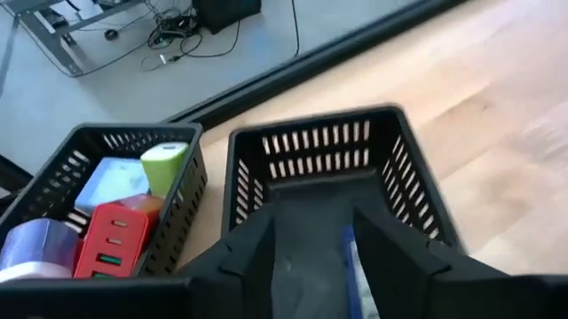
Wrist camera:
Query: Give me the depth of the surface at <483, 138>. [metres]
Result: approx. 0.219 metres
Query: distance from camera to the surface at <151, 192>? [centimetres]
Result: approx. 20.1 centimetres
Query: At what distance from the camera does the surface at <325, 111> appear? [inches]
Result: approx. 10.4 inches
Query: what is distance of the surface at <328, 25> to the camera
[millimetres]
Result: approx. 1919 millimetres
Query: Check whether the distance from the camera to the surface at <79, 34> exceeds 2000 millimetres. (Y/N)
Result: Y
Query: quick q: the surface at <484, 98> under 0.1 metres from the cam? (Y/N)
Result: N
